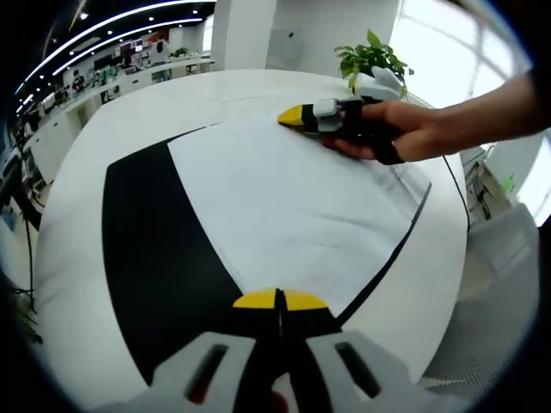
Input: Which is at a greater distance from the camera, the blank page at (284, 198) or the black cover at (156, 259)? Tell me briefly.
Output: That's the blank page.
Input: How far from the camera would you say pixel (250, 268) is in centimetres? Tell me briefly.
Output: Maybe 13.0 centimetres.
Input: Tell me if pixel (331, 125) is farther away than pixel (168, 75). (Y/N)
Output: N
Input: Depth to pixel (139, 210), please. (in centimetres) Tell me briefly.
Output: It's 14.8 centimetres away.
